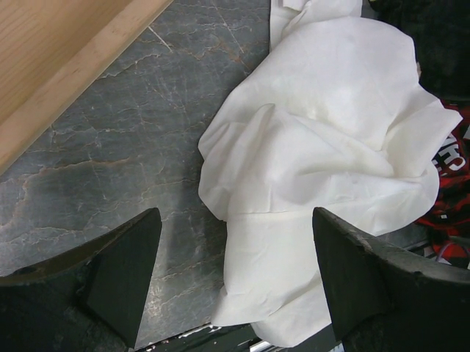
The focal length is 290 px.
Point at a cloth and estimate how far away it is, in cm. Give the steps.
Position in the image: (333, 127)
Endpoints: (221, 108), (378, 234)
Apparent size = sqrt((378 - 221)^2 + (234 - 108)^2) = 201 px
Physical size ≈ 24.7 cm
Distance = focal length * physical size / apparent size = 290 * 24.7 / 201 = 35.6 cm
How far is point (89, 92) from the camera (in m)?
0.243
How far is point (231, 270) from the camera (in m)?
0.243
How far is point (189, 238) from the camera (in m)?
0.299
